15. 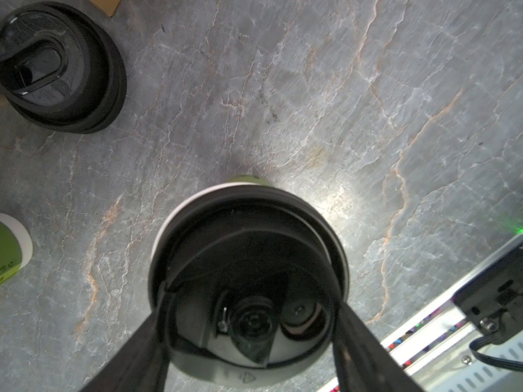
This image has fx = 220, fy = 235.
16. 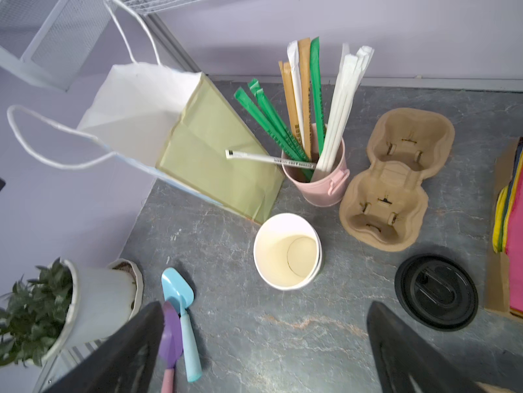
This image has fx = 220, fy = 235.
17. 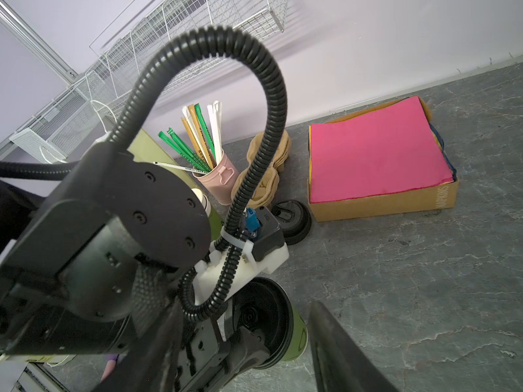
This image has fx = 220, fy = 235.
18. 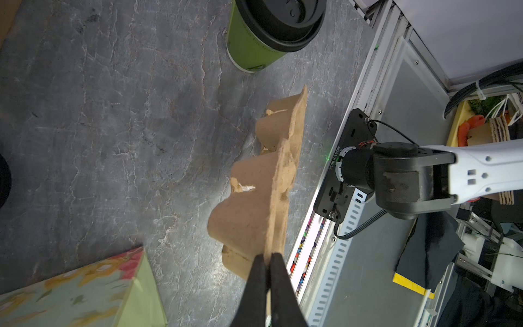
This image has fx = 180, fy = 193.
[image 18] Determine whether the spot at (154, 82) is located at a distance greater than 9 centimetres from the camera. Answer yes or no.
Yes.
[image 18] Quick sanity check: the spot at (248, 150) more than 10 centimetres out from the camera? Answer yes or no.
Yes.
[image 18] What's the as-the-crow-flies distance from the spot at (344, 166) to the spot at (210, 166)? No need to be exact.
~22 centimetres.
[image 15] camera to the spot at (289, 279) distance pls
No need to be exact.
~8 centimetres.
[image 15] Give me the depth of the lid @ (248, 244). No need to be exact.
~8 centimetres.
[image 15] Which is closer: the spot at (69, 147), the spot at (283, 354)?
The spot at (283, 354).
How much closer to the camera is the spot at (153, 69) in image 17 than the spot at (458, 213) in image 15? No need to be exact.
14 centimetres.
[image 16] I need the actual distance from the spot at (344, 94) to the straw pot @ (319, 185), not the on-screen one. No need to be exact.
~11 centimetres.
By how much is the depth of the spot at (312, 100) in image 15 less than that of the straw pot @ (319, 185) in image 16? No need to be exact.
12 centimetres.
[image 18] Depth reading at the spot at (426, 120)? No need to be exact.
~44 centimetres.
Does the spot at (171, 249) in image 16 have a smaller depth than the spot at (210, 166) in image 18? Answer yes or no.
No.
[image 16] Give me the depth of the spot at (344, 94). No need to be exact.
~26 centimetres.
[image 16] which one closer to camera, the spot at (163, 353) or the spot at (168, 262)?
The spot at (163, 353).
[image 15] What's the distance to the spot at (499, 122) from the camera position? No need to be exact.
~21 centimetres.
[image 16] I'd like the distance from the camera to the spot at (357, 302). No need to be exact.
~34 centimetres.
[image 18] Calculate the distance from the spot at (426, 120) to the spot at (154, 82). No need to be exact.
~56 centimetres.
